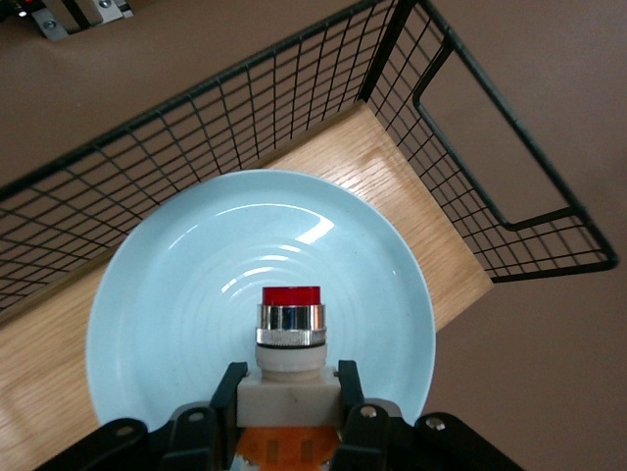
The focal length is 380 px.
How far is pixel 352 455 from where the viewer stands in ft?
0.294

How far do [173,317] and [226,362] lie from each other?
4.6 centimetres

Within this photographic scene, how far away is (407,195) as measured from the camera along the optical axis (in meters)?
0.307

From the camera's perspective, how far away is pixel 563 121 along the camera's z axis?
1.808 feet

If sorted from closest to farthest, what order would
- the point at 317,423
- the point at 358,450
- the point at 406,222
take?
the point at 358,450, the point at 317,423, the point at 406,222

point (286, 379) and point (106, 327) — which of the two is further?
point (106, 327)

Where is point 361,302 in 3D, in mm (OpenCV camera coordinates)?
(30, 42, 253)

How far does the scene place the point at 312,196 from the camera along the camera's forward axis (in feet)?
0.841

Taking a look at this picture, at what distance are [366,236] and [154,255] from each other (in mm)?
142

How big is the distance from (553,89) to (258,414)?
0.627 meters

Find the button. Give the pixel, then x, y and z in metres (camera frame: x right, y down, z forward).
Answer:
[290, 329], at (-0.010, 0.034, 0.146)

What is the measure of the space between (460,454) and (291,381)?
0.066 metres

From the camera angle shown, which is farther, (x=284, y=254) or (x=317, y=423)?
(x=284, y=254)

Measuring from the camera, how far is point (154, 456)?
10.5 cm

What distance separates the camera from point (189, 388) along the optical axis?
9.53 inches

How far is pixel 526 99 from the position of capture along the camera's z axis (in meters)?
0.559

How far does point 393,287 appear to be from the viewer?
0.252 meters

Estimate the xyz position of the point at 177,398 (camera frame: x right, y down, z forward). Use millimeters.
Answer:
(-88, 101, 239)
